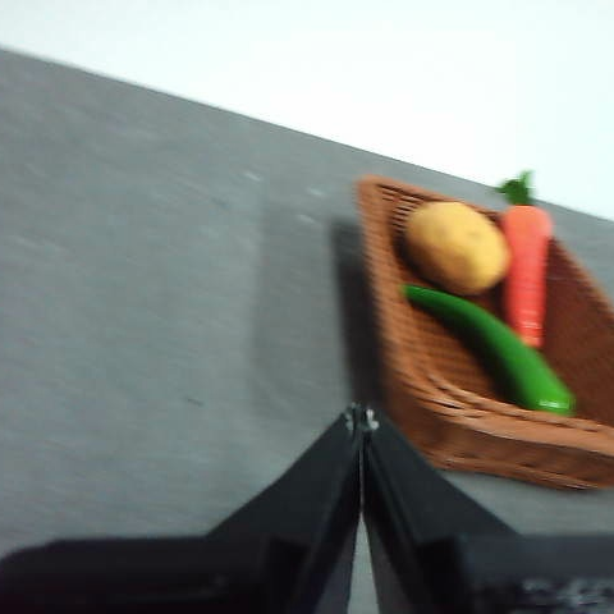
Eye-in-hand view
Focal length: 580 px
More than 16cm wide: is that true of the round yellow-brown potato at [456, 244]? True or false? false
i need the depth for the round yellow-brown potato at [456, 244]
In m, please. around 0.431m
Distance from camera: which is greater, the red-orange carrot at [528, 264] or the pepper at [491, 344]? the red-orange carrot
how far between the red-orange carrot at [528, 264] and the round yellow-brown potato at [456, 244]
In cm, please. around 6.5cm
